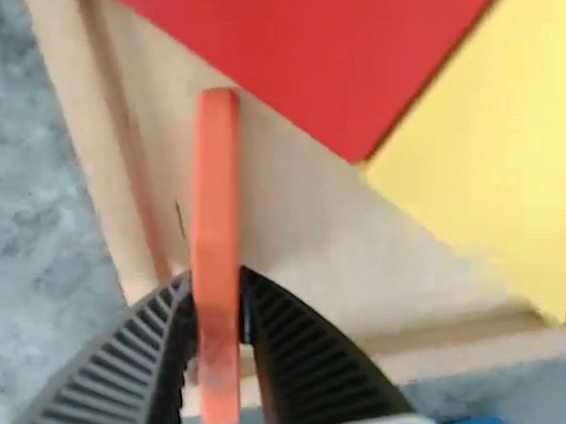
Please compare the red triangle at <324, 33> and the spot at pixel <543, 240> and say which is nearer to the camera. Comparing the red triangle at <324, 33> with the spot at pixel <543, 240>, the nearer to the camera is the red triangle at <324, 33>.
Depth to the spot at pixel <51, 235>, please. Looking through the camera, the spot at pixel <51, 235> is about 0.125 m away.
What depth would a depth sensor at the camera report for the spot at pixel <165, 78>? The range from the camera to the spot at pixel <165, 78> is 0.111 m.
